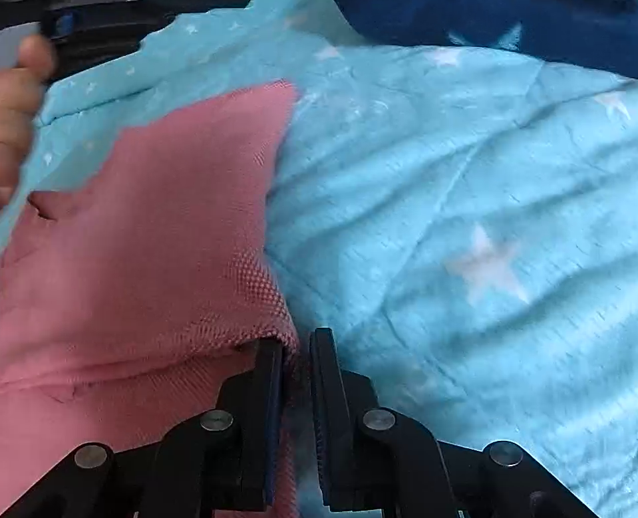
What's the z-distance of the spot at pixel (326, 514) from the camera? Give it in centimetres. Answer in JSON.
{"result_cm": 9.9}
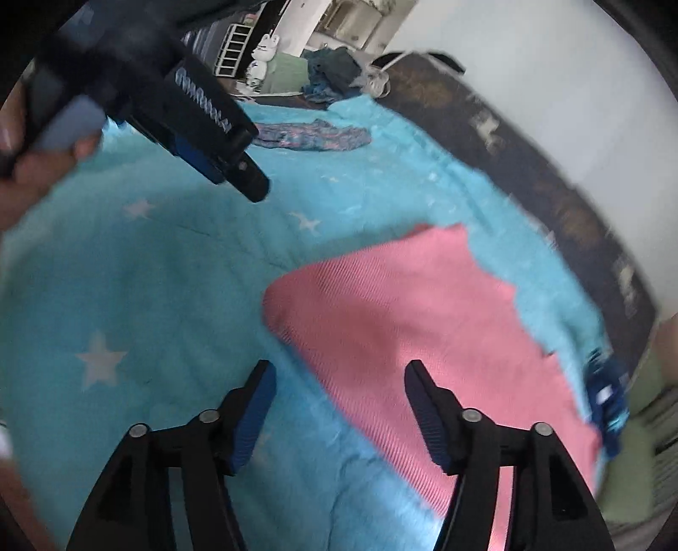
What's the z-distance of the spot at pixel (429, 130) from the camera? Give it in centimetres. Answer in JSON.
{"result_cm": 90.7}
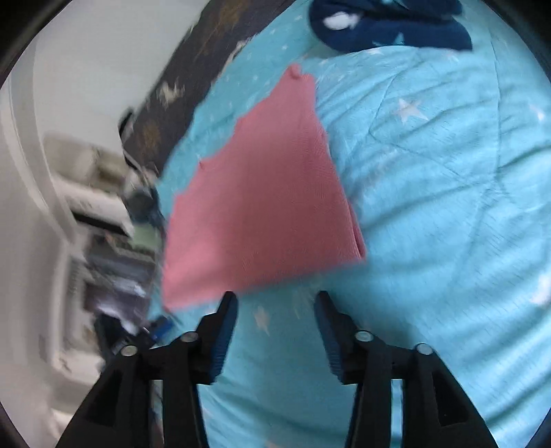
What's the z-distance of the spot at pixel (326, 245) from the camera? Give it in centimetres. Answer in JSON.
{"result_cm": 11.8}
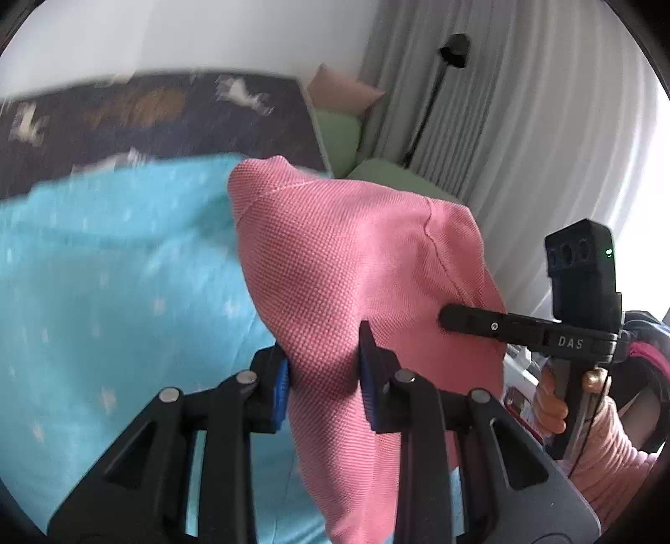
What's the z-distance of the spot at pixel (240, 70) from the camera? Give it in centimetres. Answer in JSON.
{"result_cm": 86.7}
